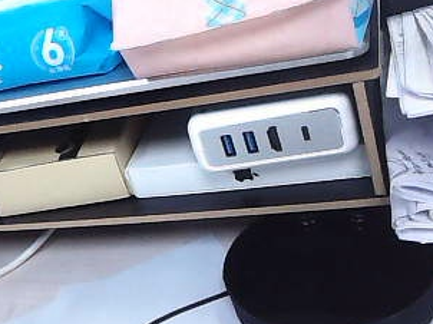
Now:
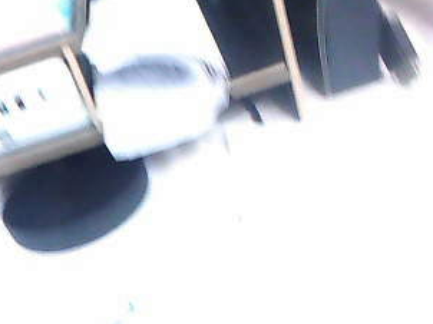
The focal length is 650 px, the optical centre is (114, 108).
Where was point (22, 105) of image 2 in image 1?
[276, 142]
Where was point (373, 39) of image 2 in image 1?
out of view
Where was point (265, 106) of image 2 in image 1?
out of view
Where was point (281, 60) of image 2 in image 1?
out of view
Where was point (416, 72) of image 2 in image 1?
out of view
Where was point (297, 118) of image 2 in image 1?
out of view
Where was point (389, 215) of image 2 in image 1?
out of view
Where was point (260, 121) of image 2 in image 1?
out of view
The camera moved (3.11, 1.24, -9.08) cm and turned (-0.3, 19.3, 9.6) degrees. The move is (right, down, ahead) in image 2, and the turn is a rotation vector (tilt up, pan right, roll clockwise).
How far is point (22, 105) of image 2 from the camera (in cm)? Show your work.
Match in image 1: (276, 142)
Lens distortion: small
Without the rotation = (276, 142) rotated by (0.3, -19.3, -9.6) degrees = (58, 129)
Disparity in x = 58 - 22 = 36 px
Pixels from centre = 58 - 114 = -56 px
Depth = (focal length * move right - pixels from centre * move ahead) / disparity = (650 * 3.11 - (-56) * (-9.08)) / 36 = (2021.5 - 508.48) / 36 = 1513.02 / 36 = 42.0 cm
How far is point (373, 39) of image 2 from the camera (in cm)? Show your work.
Match in image 1: out of view, so can't triangulate
Depth ≈ 41.7 cm
